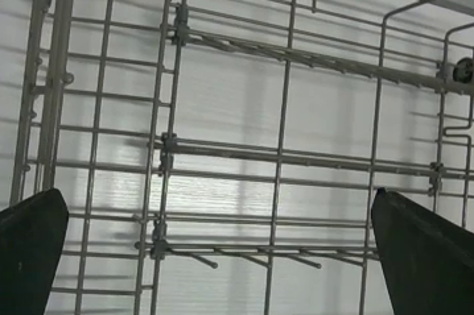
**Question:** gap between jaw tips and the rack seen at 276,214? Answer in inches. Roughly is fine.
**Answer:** Looks like 15 inches.

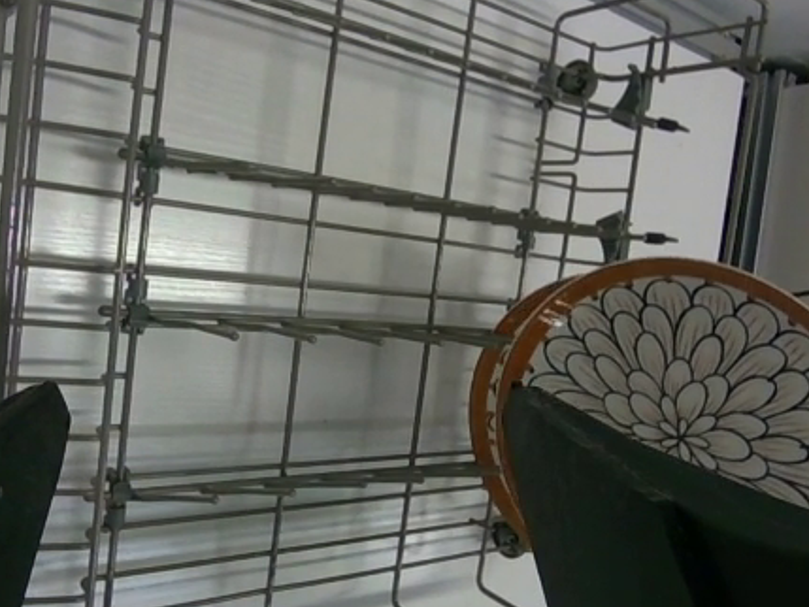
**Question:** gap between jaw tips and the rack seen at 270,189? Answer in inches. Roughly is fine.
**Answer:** Looks like 13 inches.

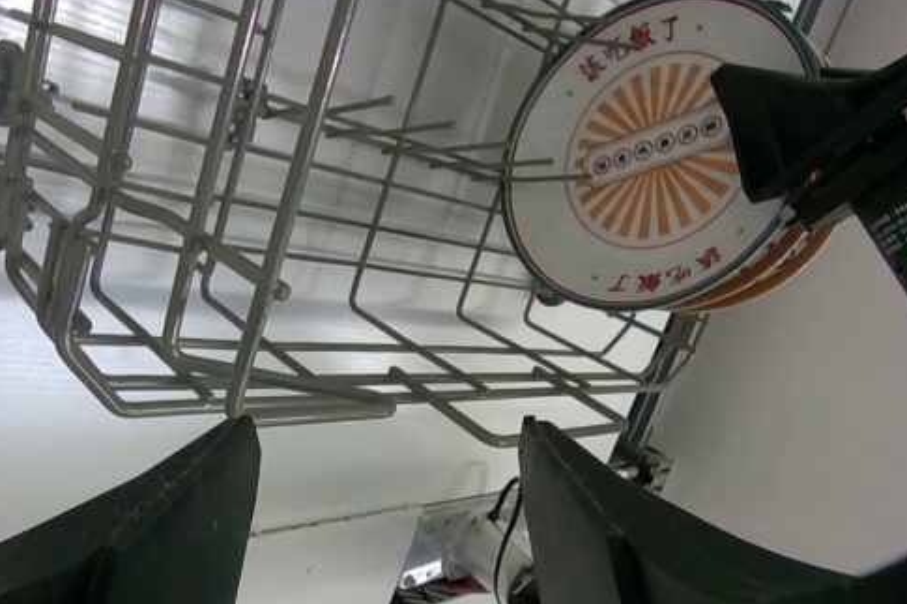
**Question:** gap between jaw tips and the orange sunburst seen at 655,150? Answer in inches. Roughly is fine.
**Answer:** Looks like 15 inches.

